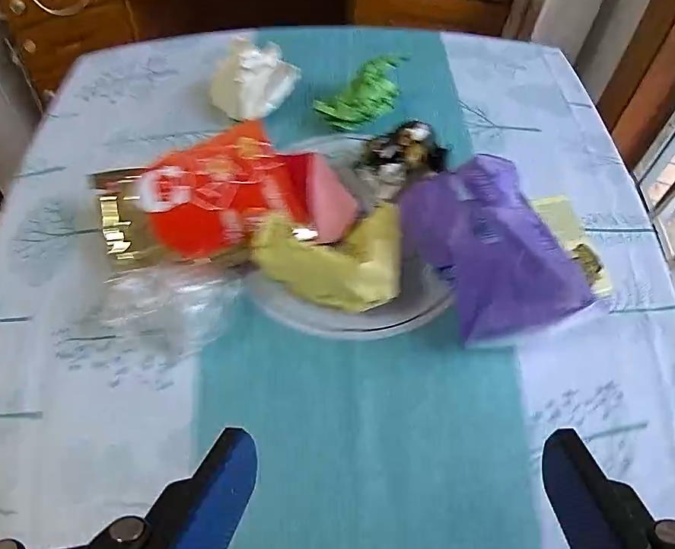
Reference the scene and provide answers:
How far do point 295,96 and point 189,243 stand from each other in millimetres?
213

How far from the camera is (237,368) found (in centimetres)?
31.7

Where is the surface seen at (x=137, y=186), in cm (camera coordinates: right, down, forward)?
(-15.5, -6.9, 33.4)

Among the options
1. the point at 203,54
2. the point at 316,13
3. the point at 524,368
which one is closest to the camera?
the point at 524,368

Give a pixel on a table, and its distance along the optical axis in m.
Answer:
(364, 486), 0.278 m

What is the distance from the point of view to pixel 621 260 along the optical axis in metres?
0.369

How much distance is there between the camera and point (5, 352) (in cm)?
31.9

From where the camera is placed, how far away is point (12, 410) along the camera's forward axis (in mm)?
295

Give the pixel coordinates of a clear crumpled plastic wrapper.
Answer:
(152,302)

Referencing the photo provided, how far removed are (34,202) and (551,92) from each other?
579 mm

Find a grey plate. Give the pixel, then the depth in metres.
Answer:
(350, 319), 0.336 metres

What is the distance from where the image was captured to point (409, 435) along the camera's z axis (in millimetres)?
294

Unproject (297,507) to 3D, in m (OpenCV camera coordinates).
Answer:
(-0.029, 0.146, 0.271)

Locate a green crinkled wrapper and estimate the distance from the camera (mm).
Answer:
(362, 94), 405 mm

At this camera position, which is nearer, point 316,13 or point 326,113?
point 326,113

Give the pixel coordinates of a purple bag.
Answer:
(494, 250)

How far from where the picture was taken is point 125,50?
52.2 centimetres

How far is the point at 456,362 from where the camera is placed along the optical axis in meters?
0.320

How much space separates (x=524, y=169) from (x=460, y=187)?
0.545ft

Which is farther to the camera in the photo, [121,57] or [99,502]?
[121,57]

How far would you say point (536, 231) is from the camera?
0.276m

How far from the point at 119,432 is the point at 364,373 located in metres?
0.181

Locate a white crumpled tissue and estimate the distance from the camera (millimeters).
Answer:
(251, 81), 401 millimeters
